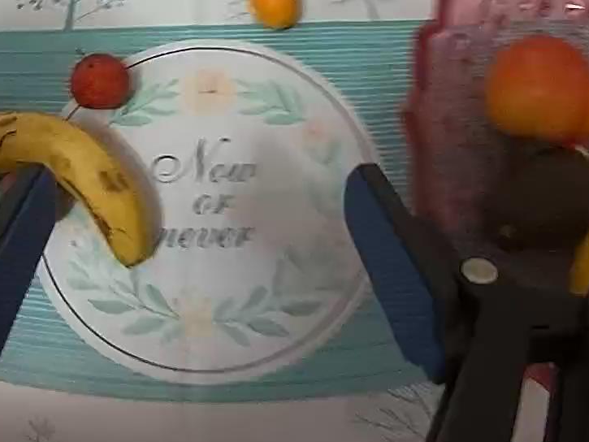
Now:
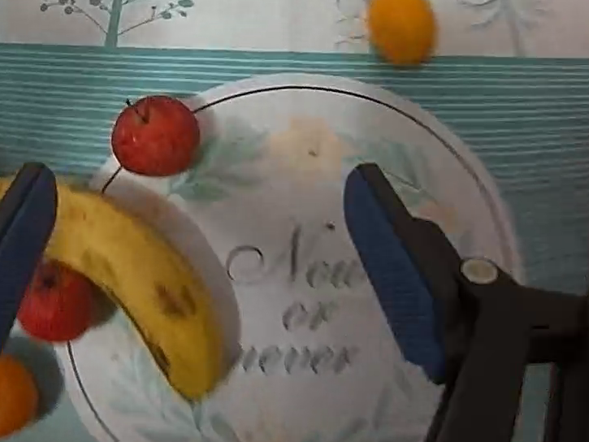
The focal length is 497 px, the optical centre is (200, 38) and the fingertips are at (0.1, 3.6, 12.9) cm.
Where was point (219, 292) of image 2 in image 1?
[148, 189]
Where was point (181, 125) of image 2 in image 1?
[117, 74]
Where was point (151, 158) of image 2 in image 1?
[96, 92]
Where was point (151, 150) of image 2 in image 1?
[96, 86]
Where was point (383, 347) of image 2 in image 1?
[273, 228]
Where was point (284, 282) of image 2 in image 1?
[194, 180]
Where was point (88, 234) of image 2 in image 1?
[53, 144]
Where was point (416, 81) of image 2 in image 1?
[288, 40]
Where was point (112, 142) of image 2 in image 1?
[70, 86]
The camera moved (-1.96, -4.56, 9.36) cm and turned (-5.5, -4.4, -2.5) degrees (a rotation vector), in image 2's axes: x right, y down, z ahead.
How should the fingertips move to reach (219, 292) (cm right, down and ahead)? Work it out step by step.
Same point in image 1: (148, 189)
Lens distortion: too large to triangulate
Depth by eye ≈ 18.2 cm
Right of the camera ≈ 0.8 cm
Down from the camera ≈ 10.2 cm
From the fingertips = (right, down, depth) - fingertips = (0.8, 10.2, 18.2) - (0.1, 3.6, 12.9) = (0.7, 6.6, 5.3) cm
Would the fingertips close on that exact spot? no
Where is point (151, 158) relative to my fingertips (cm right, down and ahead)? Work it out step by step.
Same point in image 1: (96, 92)
Lens distortion: small
Corrected for the turn = (96, 92) rotated by (5.5, 4.4, 2.5) degrees = (135, 40)
Shift in y = 40 - 158 = -118 px
Pixels from centre = 40 - 38 = 2 px
Depth = (focal length · move down - pixels from centre · move ahead) / shift = (497 · (-4.56) - 2 · 9.36) / (-118) = (-2266.32 - 18.72) / (-118) = -2285.04 / (-118) = 19.4 cm
Right of the camera = (x - centre x) · depth / focal length = (151 - 200) · 19.4 / 497 = -1.9 cm
Down from the camera = (y - centre y) · depth / focal length = (158 - 38) · 19.4 / 497 = 4.7 cm
From the fingertips = (right, down, depth) - fingertips = (-1.9, 4.7, 19.4) - (0.1, 3.6, 12.9) = (-2.0, 1.1, 6.5) cm
Would the fingertips close on that exact spot? no
